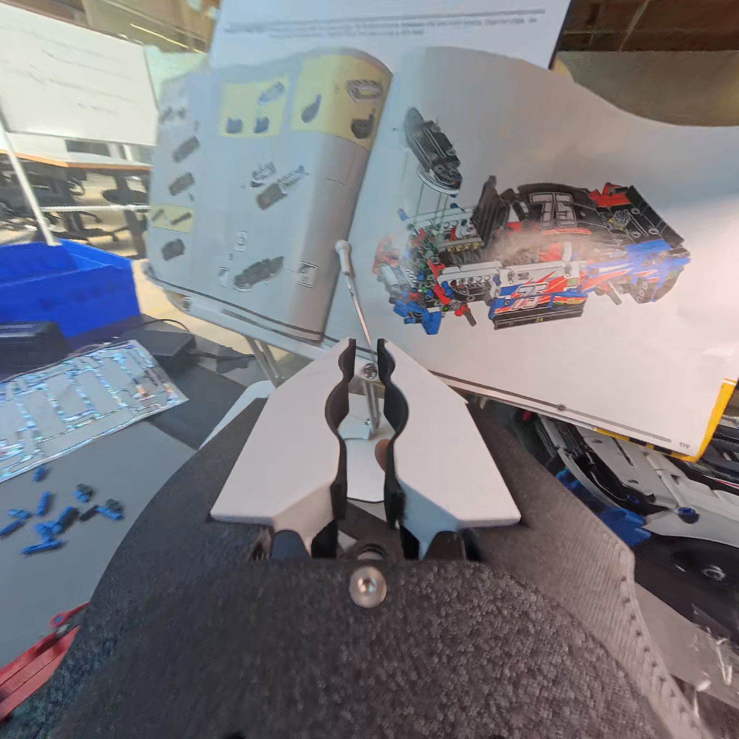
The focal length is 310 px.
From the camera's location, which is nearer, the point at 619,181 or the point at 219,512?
the point at 219,512

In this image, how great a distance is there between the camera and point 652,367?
0.626ft

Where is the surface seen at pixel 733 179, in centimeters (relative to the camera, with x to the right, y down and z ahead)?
(20.2, -10.6, 17.2)

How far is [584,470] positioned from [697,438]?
0.337 ft

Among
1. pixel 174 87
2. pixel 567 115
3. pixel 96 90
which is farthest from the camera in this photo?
pixel 96 90

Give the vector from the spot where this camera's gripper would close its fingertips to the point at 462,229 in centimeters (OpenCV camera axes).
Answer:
(5.6, -7.0, 3.5)

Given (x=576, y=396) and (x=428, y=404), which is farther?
(x=576, y=396)

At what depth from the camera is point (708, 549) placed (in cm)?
22.9

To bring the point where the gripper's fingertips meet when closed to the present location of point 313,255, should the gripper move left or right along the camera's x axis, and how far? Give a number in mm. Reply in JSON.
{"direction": "left", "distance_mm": 40}

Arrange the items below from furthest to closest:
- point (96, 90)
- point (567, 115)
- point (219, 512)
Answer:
point (96, 90)
point (567, 115)
point (219, 512)

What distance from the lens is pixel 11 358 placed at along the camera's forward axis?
16.42 inches

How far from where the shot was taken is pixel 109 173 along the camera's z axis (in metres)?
2.536

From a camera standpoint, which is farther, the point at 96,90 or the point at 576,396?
the point at 96,90

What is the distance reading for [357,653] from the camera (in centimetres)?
4.3

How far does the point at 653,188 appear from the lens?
0.595 ft

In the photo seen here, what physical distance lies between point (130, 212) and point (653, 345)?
12.506 feet

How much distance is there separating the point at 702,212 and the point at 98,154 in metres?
3.919

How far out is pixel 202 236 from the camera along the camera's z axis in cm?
28.3

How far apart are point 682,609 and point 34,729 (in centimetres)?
43.4

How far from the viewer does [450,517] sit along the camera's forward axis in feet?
0.210

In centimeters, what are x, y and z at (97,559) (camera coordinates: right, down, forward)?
(-22.3, 15.6, 25.4)

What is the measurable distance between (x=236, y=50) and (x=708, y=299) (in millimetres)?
382

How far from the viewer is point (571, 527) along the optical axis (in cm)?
6.2

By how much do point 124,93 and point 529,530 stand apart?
3419mm

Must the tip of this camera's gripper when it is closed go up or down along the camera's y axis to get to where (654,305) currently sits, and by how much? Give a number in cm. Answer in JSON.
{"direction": "up", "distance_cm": 2.4}

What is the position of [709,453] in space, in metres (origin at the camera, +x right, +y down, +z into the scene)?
(0.232, 0.057, 0.211)

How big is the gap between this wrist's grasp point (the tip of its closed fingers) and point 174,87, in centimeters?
33.2
